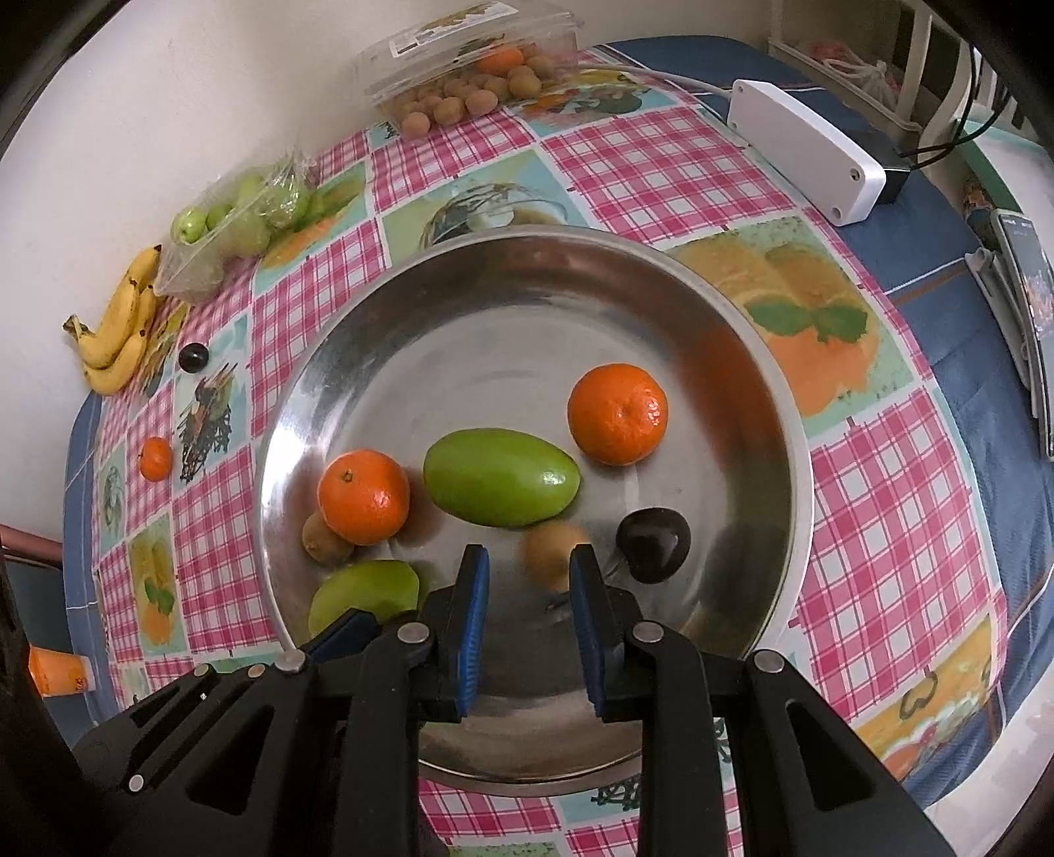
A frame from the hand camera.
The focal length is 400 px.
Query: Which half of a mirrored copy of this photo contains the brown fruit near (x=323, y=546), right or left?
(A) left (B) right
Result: (B) right
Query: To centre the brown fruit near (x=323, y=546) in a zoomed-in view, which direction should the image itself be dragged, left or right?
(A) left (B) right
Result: (B) right
